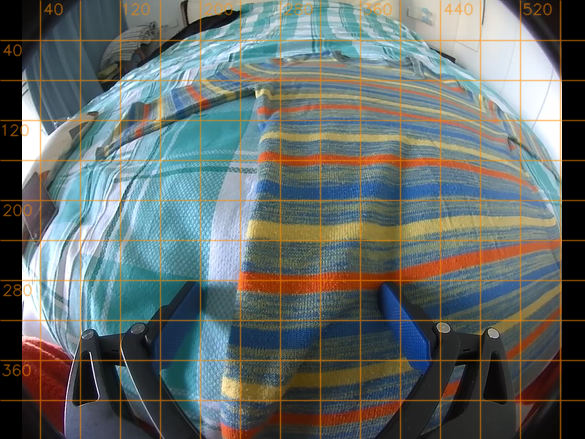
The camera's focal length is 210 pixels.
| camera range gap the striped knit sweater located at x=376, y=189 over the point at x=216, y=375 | 0.039 m |
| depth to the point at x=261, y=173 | 0.125 m |
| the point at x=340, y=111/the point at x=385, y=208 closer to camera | the point at x=385, y=208 |
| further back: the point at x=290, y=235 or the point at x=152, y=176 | the point at x=152, y=176 |
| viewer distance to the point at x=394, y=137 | 0.144 m |
